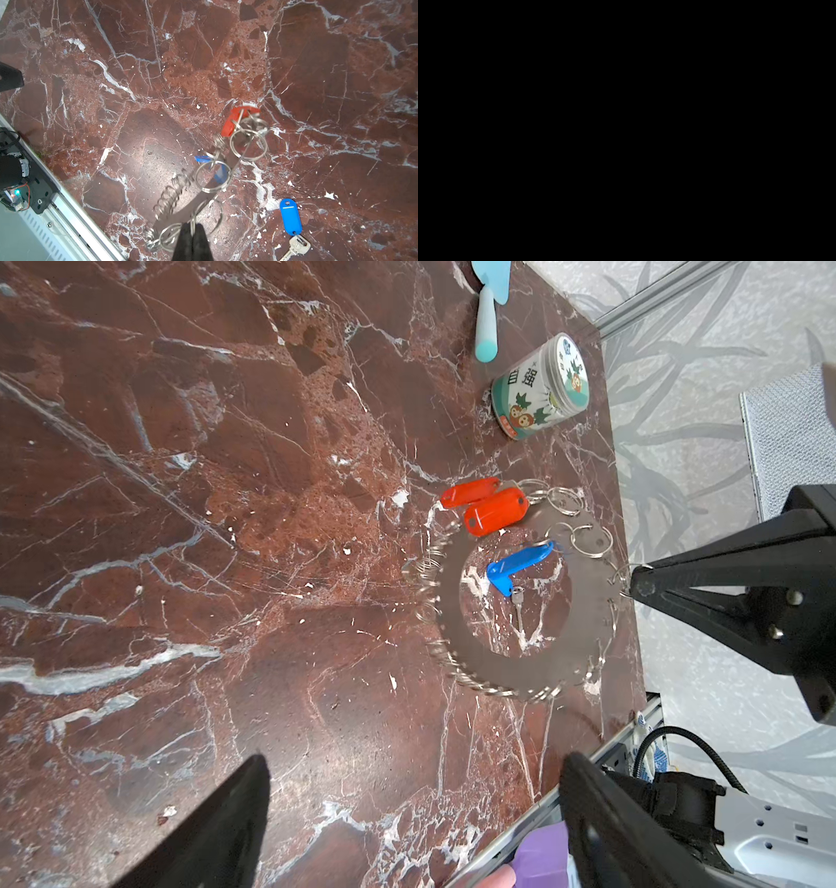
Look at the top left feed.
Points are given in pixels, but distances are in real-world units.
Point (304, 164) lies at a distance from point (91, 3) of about 450 millimetres.
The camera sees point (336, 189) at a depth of 252 millimetres.
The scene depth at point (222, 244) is 274 millimetres.
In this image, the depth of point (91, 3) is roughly 304 millimetres.
